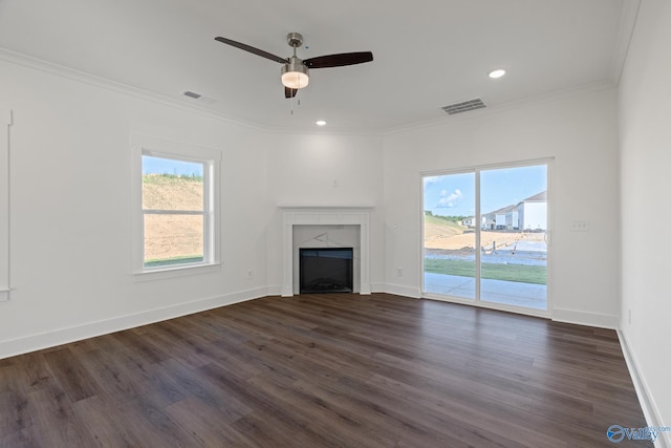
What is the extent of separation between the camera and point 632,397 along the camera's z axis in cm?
218

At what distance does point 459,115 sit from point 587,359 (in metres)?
3.37

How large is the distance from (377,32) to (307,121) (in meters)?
2.45

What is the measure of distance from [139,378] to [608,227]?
5.02 metres

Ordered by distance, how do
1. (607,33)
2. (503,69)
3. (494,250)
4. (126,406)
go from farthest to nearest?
1. (494,250)
2. (503,69)
3. (607,33)
4. (126,406)

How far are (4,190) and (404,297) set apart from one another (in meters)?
5.04

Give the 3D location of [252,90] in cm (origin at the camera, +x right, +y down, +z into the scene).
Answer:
(-103, -164, 372)

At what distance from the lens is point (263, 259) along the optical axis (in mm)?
5164

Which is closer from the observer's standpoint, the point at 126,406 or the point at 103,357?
the point at 126,406

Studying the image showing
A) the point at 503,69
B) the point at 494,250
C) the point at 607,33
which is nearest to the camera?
the point at 607,33

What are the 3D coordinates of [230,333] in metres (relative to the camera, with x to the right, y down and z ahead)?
(-1.21, 1.25, 3.47)

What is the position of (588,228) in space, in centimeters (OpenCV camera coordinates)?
(303, 5, 362)

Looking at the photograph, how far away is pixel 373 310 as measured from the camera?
171 inches

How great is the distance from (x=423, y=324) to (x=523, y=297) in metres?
1.64

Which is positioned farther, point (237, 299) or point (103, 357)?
point (237, 299)

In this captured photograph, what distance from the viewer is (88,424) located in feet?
6.29

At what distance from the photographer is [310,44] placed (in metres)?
2.75

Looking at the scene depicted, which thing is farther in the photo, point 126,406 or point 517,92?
point 517,92

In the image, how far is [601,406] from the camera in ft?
6.81

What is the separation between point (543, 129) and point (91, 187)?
5.46m

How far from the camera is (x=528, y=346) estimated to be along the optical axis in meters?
3.04

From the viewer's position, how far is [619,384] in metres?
2.35

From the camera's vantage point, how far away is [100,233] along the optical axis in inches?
134
